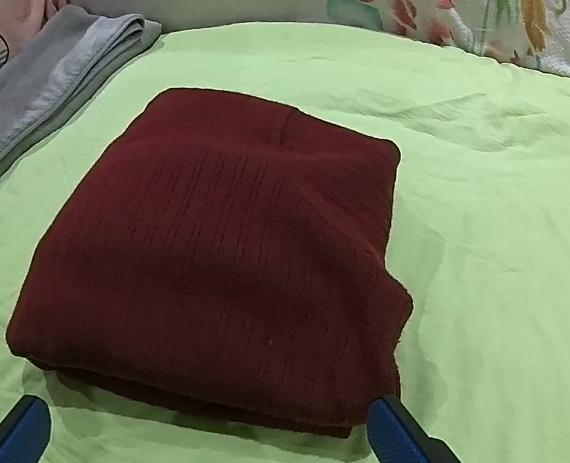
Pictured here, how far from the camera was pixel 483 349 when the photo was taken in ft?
0.656

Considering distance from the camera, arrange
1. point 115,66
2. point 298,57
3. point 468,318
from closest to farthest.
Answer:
point 468,318, point 298,57, point 115,66

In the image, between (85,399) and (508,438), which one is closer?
(508,438)

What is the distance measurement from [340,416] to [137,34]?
0.641 metres

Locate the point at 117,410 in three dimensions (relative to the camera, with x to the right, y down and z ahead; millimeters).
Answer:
(-96, 104, 187)

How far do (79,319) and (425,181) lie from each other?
291 millimetres

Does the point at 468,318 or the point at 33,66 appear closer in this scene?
the point at 468,318

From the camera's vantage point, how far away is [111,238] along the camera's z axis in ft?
0.629

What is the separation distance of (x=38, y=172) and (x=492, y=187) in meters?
0.502

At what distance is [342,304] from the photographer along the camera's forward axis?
0.182m

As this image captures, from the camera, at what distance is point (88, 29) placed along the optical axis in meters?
0.560

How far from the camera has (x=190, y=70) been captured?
491 mm

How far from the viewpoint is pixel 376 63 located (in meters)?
0.446

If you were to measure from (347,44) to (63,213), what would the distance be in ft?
1.439

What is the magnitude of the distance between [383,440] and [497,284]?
0.181 metres

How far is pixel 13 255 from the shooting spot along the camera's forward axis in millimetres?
291

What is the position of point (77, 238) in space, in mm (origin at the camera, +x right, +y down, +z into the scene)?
(-118, 1, 193)

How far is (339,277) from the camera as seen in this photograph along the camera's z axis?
0.617ft

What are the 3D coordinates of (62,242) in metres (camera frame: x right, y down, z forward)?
(-0.129, 0.003, 0.193)

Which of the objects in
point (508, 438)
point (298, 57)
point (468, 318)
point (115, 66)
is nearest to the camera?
point (508, 438)

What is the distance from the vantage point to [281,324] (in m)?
0.178

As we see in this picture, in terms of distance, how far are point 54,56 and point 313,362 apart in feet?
2.227

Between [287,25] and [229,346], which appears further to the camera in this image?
[287,25]
